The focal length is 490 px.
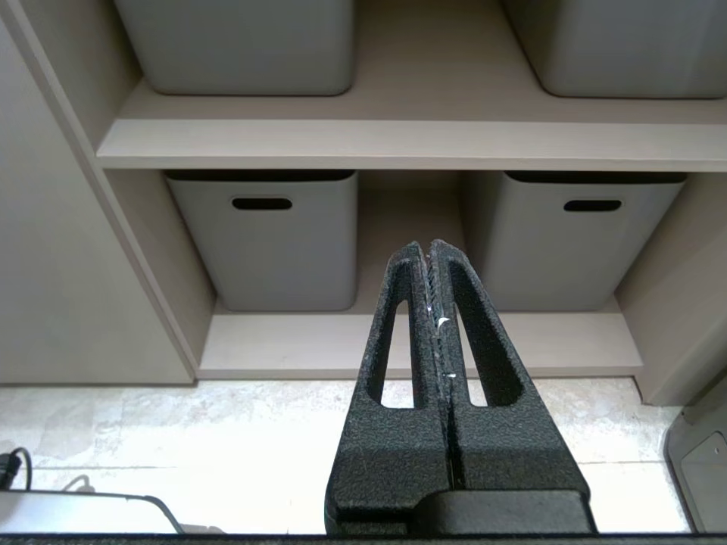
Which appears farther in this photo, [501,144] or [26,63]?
[501,144]

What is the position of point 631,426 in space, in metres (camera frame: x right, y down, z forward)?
(0.421, 0.242, 0.744)

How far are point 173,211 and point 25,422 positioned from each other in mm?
415

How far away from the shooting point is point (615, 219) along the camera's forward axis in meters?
0.660

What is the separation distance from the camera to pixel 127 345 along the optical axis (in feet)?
2.255

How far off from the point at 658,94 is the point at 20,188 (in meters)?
0.678

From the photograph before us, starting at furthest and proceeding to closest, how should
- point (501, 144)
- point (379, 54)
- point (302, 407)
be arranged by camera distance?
1. point (302, 407)
2. point (379, 54)
3. point (501, 144)

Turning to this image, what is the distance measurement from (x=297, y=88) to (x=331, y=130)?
7.2cm

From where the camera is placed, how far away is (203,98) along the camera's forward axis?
539mm

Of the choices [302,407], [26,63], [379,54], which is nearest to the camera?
[26,63]

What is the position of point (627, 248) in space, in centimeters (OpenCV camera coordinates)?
(39.6, -3.6, 71.1)

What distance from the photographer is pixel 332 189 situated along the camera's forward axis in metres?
0.626

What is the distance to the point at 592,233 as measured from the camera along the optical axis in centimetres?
68.3

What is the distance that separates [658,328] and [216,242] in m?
0.671

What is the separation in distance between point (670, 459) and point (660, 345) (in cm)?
17.4

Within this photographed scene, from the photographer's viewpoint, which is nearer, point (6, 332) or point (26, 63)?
point (26, 63)

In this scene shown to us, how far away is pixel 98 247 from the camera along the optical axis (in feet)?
1.781

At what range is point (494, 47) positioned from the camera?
0.627m

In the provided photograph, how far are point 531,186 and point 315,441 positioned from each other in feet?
1.562

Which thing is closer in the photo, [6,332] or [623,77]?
[623,77]

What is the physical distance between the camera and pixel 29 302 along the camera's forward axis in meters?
0.614

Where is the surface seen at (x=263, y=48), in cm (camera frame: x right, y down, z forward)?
(-10.1, -22.7, 49.7)

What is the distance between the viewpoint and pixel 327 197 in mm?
637
